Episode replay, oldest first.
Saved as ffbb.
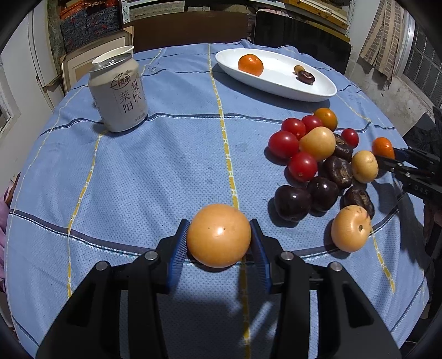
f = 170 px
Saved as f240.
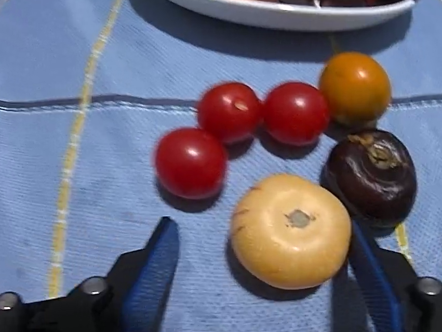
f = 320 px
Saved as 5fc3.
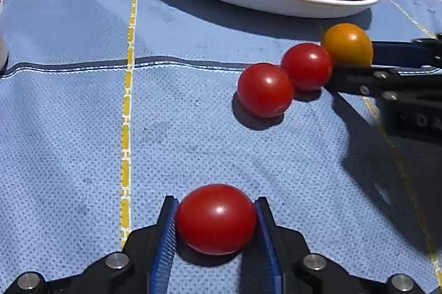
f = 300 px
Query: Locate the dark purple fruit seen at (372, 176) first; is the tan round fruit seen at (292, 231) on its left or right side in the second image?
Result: left
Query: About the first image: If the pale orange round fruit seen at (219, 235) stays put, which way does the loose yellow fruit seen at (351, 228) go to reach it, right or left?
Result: left
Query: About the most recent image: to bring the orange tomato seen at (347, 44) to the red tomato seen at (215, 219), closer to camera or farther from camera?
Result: closer
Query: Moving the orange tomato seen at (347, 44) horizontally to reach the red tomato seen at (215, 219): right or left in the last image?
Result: left
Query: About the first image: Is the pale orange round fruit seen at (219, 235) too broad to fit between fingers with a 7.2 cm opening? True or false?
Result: False
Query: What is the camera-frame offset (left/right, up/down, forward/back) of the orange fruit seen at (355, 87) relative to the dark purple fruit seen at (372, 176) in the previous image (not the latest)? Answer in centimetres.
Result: left: 0.3, up: 3.9, forward: 1.4
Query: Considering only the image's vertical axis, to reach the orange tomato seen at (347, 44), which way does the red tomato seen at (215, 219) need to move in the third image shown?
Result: up
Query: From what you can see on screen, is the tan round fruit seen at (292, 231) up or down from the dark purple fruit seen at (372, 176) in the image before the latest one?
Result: down
